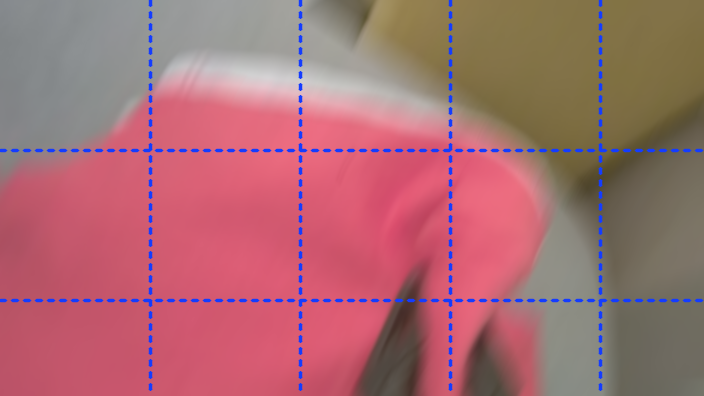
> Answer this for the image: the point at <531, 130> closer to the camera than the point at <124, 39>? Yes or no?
no
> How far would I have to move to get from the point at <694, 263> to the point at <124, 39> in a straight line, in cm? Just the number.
42.2
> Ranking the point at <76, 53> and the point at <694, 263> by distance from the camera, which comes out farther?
point at <694, 263>
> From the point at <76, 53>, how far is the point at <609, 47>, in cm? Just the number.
37.0
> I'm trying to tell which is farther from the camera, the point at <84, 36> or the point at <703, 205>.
point at <703, 205>
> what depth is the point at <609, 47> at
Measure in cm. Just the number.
34.2
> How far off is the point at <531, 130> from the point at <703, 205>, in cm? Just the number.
17.6
